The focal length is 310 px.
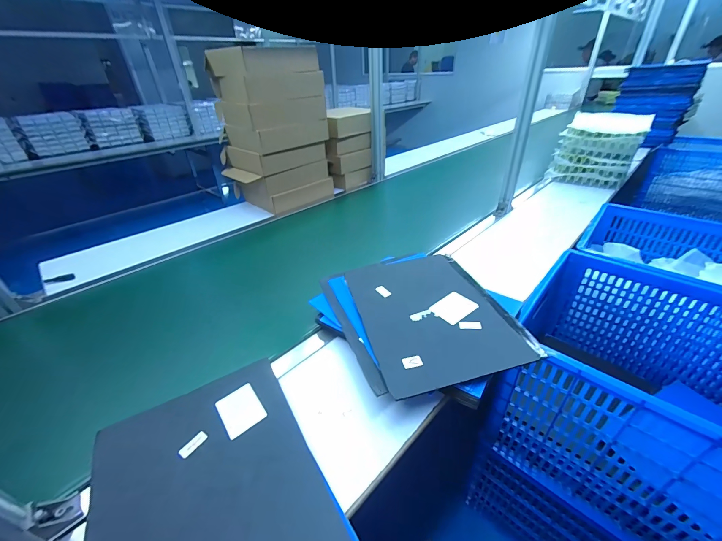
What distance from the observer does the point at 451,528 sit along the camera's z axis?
3.492ft

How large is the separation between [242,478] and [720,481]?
2.469ft

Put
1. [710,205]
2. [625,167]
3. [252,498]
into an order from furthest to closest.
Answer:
1. [710,205]
2. [625,167]
3. [252,498]

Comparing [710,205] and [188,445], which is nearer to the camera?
[188,445]

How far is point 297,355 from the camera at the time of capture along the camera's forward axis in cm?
62.3

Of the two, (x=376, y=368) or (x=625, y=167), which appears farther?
(x=625, y=167)

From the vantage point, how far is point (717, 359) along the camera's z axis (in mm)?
795

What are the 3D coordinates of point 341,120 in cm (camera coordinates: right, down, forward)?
(-8.6, -65.6, 134.4)

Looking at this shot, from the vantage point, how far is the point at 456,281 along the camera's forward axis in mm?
690

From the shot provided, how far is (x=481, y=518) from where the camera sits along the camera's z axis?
1033 mm

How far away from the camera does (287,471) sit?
436 millimetres

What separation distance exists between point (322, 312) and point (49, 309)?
750 mm

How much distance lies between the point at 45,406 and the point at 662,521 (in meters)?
1.49

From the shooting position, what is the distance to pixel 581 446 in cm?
67.1

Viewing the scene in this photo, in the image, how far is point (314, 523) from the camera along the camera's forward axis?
0.38 m

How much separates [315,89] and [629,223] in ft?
4.31

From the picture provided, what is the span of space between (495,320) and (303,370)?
14.83 inches

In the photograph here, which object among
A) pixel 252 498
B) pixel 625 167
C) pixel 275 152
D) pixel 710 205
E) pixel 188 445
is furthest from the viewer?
pixel 710 205

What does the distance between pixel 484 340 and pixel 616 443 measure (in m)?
0.36

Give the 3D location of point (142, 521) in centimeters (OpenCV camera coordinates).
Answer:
(-27.0, 31.1, 37.9)

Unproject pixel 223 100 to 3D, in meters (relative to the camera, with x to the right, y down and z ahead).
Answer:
(-0.539, -0.671, 1.207)

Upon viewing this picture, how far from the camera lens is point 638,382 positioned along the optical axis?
0.90 m

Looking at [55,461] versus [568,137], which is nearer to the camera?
[55,461]
